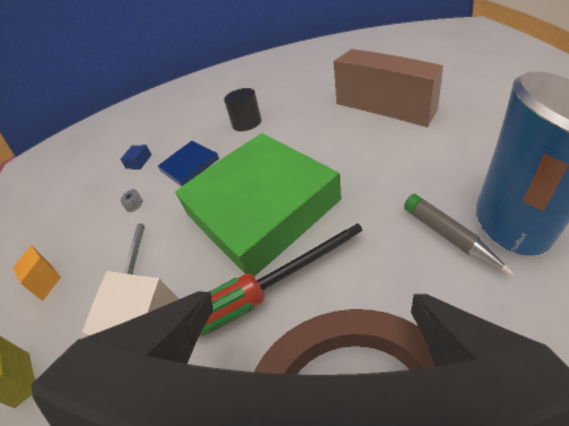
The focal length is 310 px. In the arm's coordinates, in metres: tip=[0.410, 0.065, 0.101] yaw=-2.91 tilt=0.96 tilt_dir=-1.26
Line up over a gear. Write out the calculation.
Gear: pixel (132, 200)
Spot straight below the gripper: (318, 328)
Error right in the picture ≈ -0.174 m
Error up in the picture ≈ 0.116 m
Picture right, in the arm's axes = (cos(yaw), sin(yaw)) = (cos(-2.91), sin(-2.91)) = (-0.973, -0.230)
Picture up, in the arm's axes = (-sin(yaw), cos(yaw)) = (0.230, -0.973)
Move = error right × picture right + error up × picture up = -0.174 × (-0.973, -0.230) + 0.116 × (0.230, -0.973) = (0.196, -0.073) m
Target = tip + move = (0.410, 0.065) + (0.196, -0.073) = (0.606, -0.008) m
Length of the move = √(0.196² + (-0.073)²) = 0.209 m
Lined up before moving (within 0.02 m)? 0.209 ≥ 0.02, so no
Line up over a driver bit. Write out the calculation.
Driver bit: pixel (134, 249)
Spot straight below the gripper: (318, 328)
Error right in the picture ≈ -0.151 m
Error up in the picture ≈ 0.065 m
Picture right, in the arm's axes = (cos(yaw), sin(yaw)) = (cos(-2.91), sin(-2.91)) = (-0.973, -0.230)
Picture up, in the arm's axes = (-sin(yaw), cos(yaw)) = (0.230, -0.973)
Move = error right × picture right + error up × picture up = -0.151 × (-0.973, -0.230) + 0.065 × (0.230, -0.973) = (0.162, -0.029) m
Target = tip + move = (0.410, 0.065) + (0.162, -0.029) = (0.572, 0.036) m
Length of the move = √(0.162² + (-0.029)²) = 0.165 m
Lined up before moving (within 0.02 m)? 0.165 ≥ 0.02, so no
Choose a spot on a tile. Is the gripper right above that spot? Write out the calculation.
Tile: pixel (188, 162)
Spot straight below the gripper: (318, 328)
Error right in the picture ≈ -0.131 m
Error up in the picture ≈ 0.169 m
Picture right, in the arm's axes = (cos(yaw), sin(yaw)) = (cos(-2.91), sin(-2.91)) = (-0.973, -0.230)
Picture up, in the arm's axes = (-sin(yaw), cos(yaw)) = (0.230, -0.973)
Move = error right × picture right + error up × picture up = -0.131 × (-0.973, -0.230) + 0.169 × (0.230, -0.973) = (0.166, -0.134) m
Target = tip + move = (0.410, 0.065) + (0.166, -0.134) = (0.576, -0.069) m
Length of the move = √(0.166² + (-0.134)²) = 0.213 m
Lined up (within 0.02 m)? 0.213 ≥ 0.02, so no
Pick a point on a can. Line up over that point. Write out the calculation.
Can: pixel (544, 162)
Spot straight below the gripper: (318, 328)
Error right in the picture ≈ 0.128 m
Error up in the picture ≈ 0.051 m
Picture right, in the arm's axes = (cos(yaw), sin(yaw)) = (cos(-2.91), sin(-2.91)) = (-0.973, -0.230)
Picture up, in the arm's axes = (-sin(yaw), cos(yaw)) = (0.230, -0.973)
Move = error right × picture right + error up × picture up = 0.128 × (-0.973, -0.230) + 0.051 × (0.230, -0.973) = (-0.113, -0.079) m
Target = tip + move = (0.410, 0.065) + (-0.113, -0.079) = (0.297, -0.014) m
Length of the move = √((-0.113)² + (-0.079)²) = 0.138 m
Lined up before moving (within 0.02 m)? 0.138 ≥ 0.02, so no
